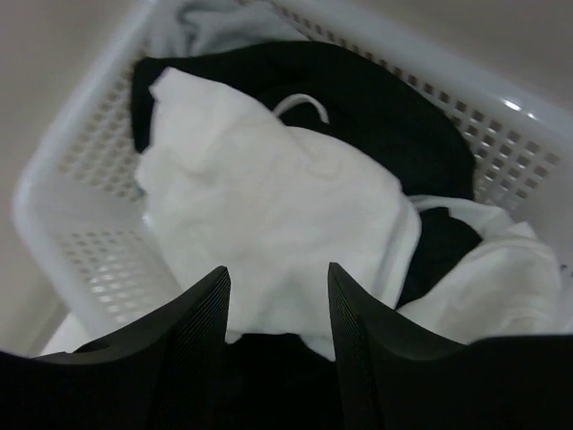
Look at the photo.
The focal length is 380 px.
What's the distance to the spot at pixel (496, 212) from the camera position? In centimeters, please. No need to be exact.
21 centimeters

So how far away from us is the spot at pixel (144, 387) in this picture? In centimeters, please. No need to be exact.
6 centimeters

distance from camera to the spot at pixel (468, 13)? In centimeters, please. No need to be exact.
17 centimeters

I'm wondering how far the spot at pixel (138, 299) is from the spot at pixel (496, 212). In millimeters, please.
248 millimeters

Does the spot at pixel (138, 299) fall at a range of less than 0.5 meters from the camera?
Yep

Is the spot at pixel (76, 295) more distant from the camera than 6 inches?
Yep

